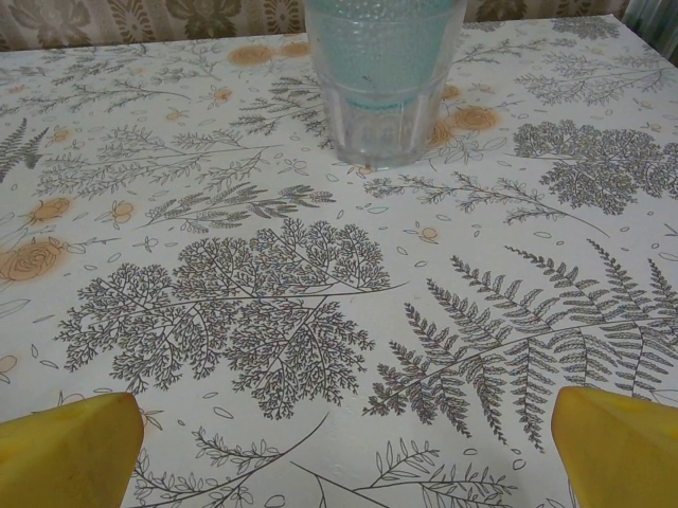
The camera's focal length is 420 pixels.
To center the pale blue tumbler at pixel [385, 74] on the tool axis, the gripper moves 22 mm right and 66 mm up.
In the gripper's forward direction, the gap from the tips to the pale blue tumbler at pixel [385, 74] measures 155 mm.
